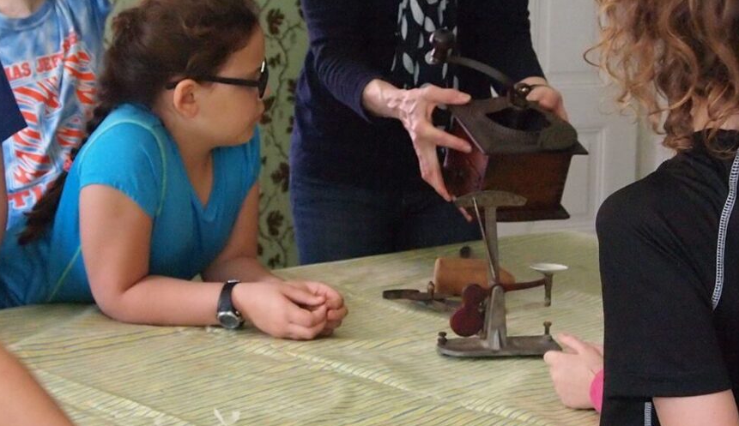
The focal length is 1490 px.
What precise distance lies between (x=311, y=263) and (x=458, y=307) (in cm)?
71

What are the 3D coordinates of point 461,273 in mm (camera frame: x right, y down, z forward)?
(133, 88, 2169)

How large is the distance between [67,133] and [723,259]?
160 cm

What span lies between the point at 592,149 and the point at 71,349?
3085 millimetres

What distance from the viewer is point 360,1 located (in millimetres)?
2580

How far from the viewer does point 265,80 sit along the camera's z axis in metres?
2.14

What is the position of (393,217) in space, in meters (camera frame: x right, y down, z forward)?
(0.04, 0.01, 2.65)

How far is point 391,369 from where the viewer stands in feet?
6.14

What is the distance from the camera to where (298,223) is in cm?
273

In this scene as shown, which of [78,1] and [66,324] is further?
[78,1]

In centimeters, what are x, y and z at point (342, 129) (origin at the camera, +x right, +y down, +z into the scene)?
(-5, -15, 263)

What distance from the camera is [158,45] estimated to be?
82.8 inches

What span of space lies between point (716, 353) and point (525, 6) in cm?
159

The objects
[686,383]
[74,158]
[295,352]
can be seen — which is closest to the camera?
[686,383]

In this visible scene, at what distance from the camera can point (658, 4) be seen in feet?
3.92

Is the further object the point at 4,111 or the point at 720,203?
the point at 4,111

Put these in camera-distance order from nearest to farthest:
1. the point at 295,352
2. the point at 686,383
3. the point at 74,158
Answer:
1. the point at 686,383
2. the point at 295,352
3. the point at 74,158

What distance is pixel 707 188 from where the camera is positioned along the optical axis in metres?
1.17

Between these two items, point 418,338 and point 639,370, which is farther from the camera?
point 418,338

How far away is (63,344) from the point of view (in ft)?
6.40

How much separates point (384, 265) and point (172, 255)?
38 centimetres

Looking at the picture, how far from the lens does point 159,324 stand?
6.70 feet

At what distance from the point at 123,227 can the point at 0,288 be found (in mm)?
280
